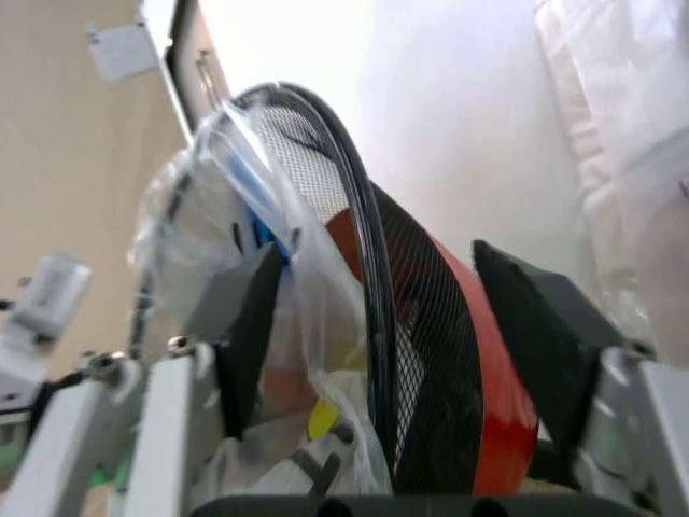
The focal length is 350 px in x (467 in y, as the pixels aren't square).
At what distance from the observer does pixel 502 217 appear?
1.450 feet

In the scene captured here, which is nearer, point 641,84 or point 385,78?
point 641,84

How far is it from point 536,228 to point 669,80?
177 mm

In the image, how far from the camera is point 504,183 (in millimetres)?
428

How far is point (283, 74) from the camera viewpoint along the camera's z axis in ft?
2.280

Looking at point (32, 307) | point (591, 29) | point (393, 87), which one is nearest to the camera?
point (32, 307)

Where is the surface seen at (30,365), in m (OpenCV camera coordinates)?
(-0.183, 0.045, 0.203)

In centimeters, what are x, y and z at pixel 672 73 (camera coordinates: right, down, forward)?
(23.7, -10.2, 24.8)

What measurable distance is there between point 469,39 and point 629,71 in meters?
0.178

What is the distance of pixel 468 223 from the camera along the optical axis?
48.1 centimetres

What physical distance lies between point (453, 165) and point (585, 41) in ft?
0.613

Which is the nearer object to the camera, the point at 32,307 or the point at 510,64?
the point at 32,307

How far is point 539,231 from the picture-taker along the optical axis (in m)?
0.411

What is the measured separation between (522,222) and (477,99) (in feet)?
0.410

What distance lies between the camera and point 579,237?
0.382 metres

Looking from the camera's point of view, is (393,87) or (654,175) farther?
(393,87)

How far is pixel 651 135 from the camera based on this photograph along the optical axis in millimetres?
263

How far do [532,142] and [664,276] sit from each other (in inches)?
6.69

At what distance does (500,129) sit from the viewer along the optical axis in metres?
0.413

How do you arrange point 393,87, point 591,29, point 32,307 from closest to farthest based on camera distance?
point 32,307 < point 591,29 < point 393,87

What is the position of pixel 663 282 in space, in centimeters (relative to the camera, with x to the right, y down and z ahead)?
(24.7, 1.1, 26.6)

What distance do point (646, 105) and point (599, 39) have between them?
6.0 cm

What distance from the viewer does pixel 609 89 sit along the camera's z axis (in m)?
0.291
